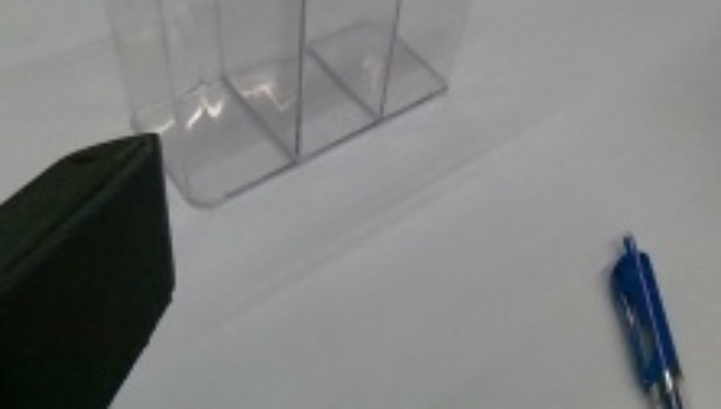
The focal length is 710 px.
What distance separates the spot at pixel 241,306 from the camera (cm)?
24.2cm
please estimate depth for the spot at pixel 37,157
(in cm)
27.3cm
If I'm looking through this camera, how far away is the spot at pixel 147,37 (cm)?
21.5cm
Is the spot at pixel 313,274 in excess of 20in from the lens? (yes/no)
No
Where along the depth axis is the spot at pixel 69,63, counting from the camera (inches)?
12.0in
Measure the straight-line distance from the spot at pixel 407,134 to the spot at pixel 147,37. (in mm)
119mm
